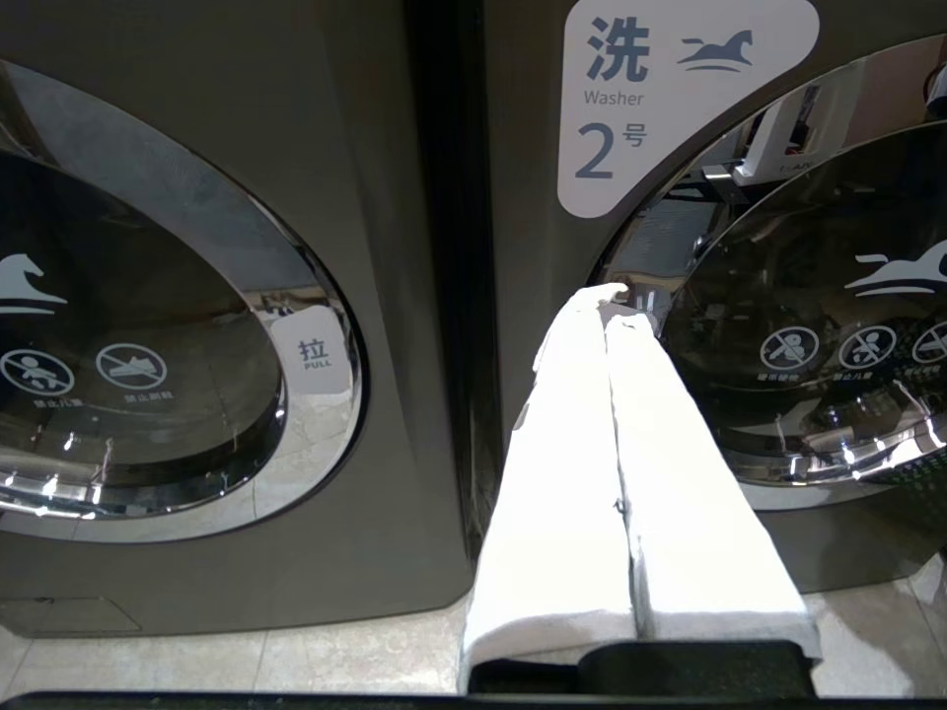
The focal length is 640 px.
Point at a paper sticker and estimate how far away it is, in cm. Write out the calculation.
Pixel: (309, 336)
Endpoints: (282, 363), (344, 344)
Apparent span = √((344 - 282)² + (363 - 344)²) = 65 px
True span ≈ 6.0 cm
Depth = focal length · true span / apparent span = 640 · 6.0 / 65 = 59.1 cm
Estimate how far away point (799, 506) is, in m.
0.78
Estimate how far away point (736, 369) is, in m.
0.62
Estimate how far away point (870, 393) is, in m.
0.66
